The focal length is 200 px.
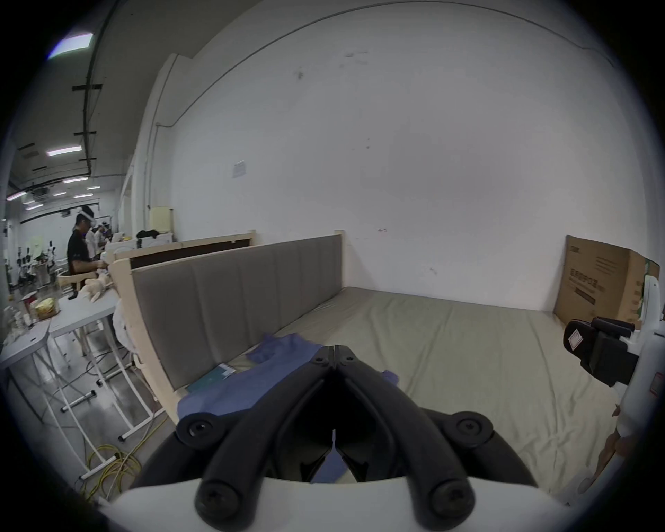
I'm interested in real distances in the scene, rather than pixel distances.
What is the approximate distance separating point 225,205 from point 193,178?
1.04 meters

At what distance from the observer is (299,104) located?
1.24 meters

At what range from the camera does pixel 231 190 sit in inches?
69.27

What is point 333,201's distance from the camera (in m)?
1.30

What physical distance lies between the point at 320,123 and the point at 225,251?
4.022ft

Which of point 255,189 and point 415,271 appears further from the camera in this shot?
point 255,189

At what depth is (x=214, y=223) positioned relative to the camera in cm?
200.2

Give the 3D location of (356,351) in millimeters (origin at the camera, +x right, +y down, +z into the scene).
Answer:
(84, 293, 644)

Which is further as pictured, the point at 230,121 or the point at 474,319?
the point at 230,121

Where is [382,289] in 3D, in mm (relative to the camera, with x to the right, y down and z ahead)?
(326, 148, 1266)

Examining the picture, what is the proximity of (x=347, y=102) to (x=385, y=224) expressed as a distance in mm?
929

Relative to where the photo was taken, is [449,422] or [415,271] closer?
[449,422]

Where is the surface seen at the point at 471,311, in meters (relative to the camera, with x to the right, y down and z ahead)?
(0.746, 0.240, 0.876)

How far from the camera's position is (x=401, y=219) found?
3.665ft

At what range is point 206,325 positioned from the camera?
480 mm

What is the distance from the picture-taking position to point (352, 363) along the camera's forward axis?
0.282ft

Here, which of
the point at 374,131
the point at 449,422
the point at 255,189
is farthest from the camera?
the point at 255,189

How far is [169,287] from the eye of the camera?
0.38 metres

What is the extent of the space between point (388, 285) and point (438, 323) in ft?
1.59

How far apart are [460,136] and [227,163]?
209.8 cm

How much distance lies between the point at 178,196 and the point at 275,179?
7.654 ft

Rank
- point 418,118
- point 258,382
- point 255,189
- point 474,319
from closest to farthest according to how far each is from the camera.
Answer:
point 258,382 < point 474,319 < point 418,118 < point 255,189

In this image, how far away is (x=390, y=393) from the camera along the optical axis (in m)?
0.06
